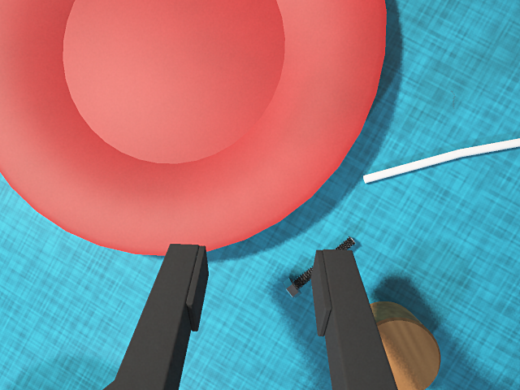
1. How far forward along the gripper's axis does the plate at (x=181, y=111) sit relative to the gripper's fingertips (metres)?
0.071m
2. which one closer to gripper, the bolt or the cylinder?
the bolt
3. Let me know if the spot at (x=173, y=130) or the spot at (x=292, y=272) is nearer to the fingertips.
the spot at (x=292, y=272)
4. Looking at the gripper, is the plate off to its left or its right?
left
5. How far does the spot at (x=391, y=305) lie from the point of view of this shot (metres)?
0.140m
